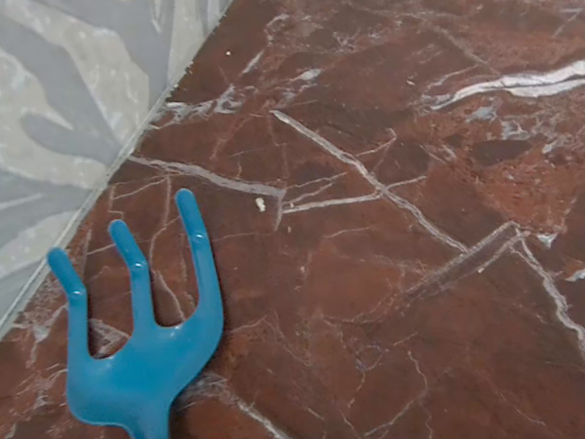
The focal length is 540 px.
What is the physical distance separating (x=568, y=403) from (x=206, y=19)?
39.1 cm

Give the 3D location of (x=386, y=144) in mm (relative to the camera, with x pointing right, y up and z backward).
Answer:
(50, 37, -277)

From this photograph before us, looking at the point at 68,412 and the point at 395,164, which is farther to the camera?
the point at 395,164

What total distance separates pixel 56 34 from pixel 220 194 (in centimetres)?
15.5

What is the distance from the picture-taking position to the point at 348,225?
0.257 meters

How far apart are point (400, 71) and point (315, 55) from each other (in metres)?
0.058

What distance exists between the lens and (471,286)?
0.727 ft

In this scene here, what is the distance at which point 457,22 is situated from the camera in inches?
12.30

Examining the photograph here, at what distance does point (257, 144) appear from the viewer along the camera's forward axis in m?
0.304

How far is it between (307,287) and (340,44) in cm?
15.7

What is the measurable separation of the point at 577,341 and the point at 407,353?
6.5cm

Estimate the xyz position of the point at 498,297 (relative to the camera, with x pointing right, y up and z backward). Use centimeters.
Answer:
(8.5, -3.0, -21.6)

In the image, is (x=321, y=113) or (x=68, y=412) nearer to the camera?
(x=68, y=412)

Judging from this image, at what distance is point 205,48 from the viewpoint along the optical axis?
1.207 feet

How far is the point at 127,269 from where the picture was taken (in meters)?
0.280

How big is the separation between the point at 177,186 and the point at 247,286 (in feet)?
0.258

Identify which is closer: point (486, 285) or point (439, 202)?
point (486, 285)

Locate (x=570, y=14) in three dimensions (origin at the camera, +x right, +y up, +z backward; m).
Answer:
(0.159, 0.110, -0.290)

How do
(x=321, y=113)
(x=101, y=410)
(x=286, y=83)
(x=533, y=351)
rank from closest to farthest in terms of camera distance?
(x=533, y=351), (x=101, y=410), (x=321, y=113), (x=286, y=83)

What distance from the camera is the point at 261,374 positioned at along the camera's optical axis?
0.230m

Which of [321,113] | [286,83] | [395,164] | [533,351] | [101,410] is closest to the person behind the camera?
[533,351]

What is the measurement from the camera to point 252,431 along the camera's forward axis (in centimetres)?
21.8

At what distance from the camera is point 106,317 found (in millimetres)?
268
